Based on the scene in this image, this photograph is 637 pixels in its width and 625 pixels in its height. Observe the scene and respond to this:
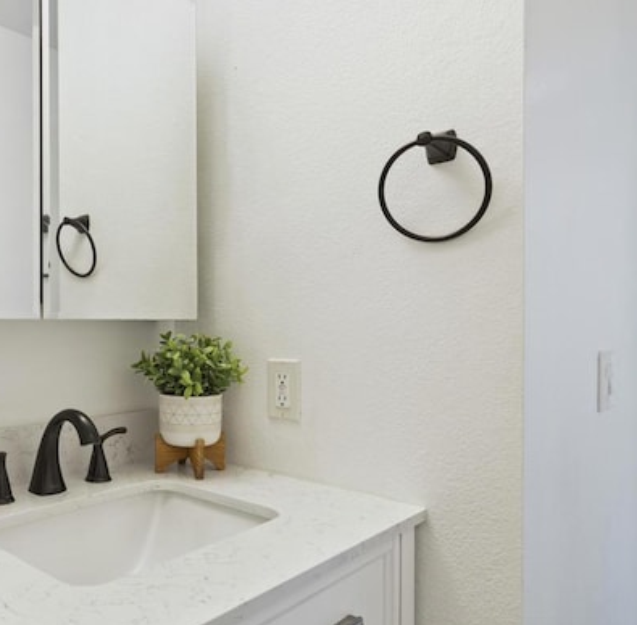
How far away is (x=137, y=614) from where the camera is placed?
0.70 m

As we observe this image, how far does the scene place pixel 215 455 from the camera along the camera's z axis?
1.34 metres

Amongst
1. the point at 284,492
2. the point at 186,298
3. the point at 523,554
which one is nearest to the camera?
the point at 523,554

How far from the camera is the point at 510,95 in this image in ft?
3.32

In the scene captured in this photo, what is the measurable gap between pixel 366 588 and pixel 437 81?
2.79 ft

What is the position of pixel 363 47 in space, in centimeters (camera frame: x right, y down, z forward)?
(8, -50, 120)

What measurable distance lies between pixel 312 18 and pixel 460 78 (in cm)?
39

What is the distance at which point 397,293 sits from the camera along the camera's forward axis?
114 cm

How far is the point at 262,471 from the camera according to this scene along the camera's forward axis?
1.35 metres

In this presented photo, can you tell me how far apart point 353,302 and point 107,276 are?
1.70ft

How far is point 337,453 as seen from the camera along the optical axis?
1.23 metres

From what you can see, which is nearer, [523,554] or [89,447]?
[523,554]

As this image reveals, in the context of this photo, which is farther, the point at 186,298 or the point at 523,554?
the point at 186,298

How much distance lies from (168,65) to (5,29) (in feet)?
1.11

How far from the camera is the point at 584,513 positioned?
1258mm

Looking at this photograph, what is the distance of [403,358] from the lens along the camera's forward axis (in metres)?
1.13

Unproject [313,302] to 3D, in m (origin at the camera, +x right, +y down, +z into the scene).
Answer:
(-0.01, -0.02, 1.27)

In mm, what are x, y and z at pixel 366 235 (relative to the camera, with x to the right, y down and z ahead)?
(91, -144, 1194)

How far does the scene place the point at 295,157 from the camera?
1.31 metres

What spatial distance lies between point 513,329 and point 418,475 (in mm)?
315

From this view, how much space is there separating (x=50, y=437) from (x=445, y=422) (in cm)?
73

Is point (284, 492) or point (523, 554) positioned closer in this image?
point (523, 554)

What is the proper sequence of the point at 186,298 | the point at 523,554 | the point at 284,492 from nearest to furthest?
the point at 523,554 → the point at 284,492 → the point at 186,298
